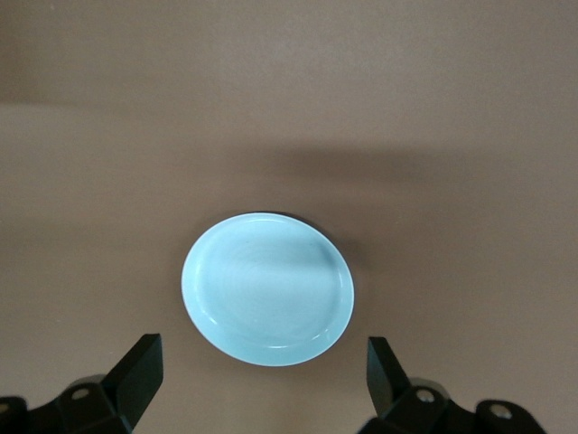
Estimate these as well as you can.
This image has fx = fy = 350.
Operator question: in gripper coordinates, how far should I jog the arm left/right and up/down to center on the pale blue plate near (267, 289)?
Left by 1.3 cm / down by 4.5 cm.
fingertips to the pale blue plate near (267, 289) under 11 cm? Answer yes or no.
No.
